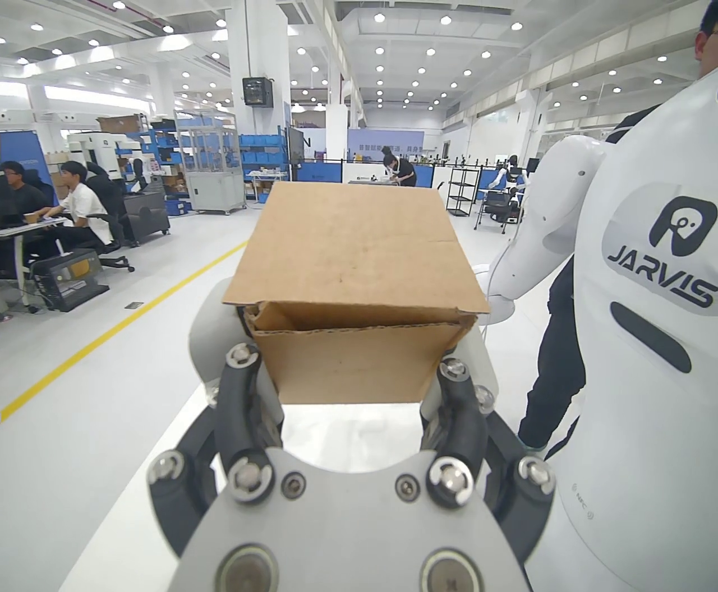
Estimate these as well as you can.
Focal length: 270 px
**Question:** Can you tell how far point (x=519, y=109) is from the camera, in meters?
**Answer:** about 6.457 meters

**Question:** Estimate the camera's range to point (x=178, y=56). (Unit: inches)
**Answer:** about 229.0 inches

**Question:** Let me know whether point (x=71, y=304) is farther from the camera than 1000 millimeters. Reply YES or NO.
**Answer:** YES

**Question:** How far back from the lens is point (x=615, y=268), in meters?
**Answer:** about 0.178 meters

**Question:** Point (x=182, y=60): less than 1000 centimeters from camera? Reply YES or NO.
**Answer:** YES

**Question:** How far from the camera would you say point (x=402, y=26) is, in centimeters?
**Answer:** about 571.5 centimeters

